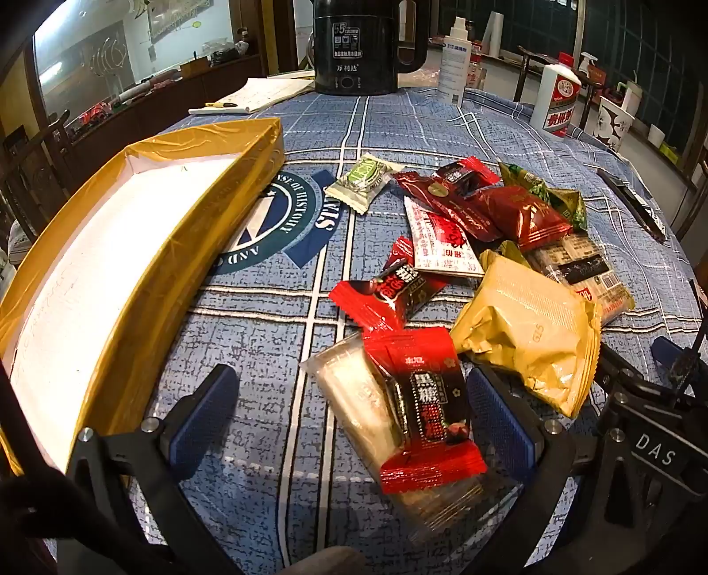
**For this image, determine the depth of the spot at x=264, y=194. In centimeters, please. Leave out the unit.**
18.8

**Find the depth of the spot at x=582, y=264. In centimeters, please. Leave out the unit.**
12.6

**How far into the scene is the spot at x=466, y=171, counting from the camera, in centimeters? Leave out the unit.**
17.4

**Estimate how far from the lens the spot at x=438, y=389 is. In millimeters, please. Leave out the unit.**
84

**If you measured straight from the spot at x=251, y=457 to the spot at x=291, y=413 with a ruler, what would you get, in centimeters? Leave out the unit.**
2.5

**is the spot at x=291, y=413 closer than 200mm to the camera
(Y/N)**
Y

